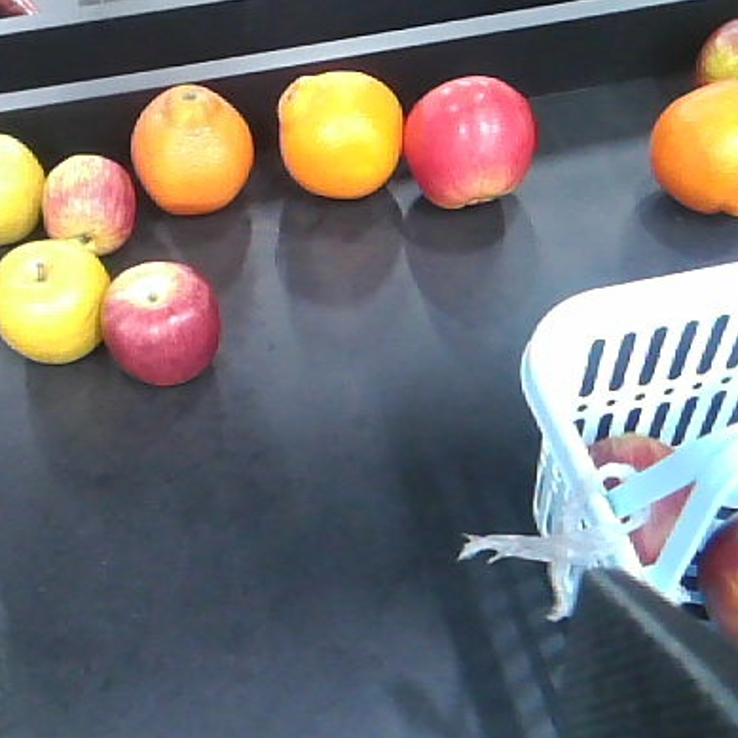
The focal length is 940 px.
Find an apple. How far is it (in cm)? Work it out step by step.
Pixel: (473, 128)
Opposite edges: (408, 161), (534, 119)
Size in the image = √((534 − 408)² + (161 − 119)²) = 133 px
Real size ≈ 9.2 cm
Depth = focal length × real size ÷ size in the image = 940 × 9.2 ÷ 133 = 65.0 cm
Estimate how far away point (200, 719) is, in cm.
49.3
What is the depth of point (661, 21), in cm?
76.5
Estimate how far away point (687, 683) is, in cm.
8.9
